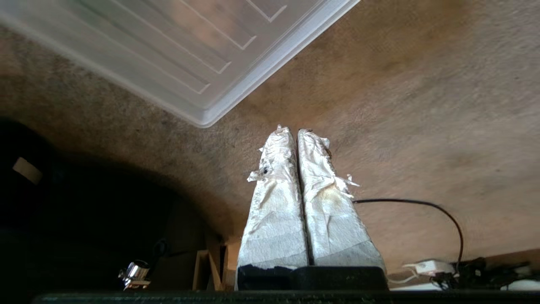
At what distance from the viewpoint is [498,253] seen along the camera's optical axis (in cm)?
86.7

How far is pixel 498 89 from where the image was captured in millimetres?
323

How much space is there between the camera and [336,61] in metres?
0.291

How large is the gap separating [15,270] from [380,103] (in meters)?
0.439

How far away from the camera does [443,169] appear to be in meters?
0.473

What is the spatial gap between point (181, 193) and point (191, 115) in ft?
1.100

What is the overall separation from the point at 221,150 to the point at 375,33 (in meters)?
0.267

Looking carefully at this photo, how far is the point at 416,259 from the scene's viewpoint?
939 millimetres

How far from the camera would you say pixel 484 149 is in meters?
0.424

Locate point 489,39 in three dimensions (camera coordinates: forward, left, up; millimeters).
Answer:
(268, -219, 115)

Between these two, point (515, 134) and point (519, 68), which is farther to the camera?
point (515, 134)

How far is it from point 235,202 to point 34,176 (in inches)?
13.45

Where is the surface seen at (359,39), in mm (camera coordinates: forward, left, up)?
(271, -89, 115)

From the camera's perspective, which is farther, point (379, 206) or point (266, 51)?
point (379, 206)

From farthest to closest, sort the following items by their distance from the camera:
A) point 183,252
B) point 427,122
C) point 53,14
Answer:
point 183,252
point 427,122
point 53,14

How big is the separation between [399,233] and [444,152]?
1.261 ft

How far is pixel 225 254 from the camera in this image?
2.530 ft

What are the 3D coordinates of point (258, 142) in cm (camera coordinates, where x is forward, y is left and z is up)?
(40.7, 1.9, 1.8)

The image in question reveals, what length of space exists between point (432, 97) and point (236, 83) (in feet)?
0.818

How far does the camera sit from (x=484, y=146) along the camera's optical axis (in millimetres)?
416

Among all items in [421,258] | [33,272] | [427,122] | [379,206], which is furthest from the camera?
[421,258]

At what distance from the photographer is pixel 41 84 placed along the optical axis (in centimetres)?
32.3

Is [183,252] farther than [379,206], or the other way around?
[379,206]
